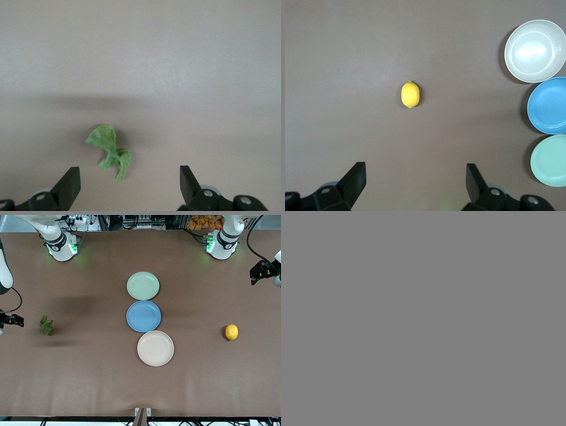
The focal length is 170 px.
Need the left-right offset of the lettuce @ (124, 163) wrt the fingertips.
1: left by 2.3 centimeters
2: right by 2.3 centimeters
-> 1: left by 2.3 centimeters
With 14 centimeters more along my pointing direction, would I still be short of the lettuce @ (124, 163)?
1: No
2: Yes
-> 2: Yes
